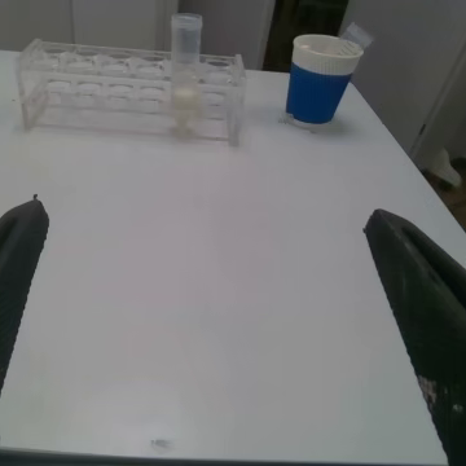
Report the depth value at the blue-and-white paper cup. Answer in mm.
The blue-and-white paper cup sits about 490 millimetres away.

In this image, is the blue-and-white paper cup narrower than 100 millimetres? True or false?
true

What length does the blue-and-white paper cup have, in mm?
That's around 101 millimetres.

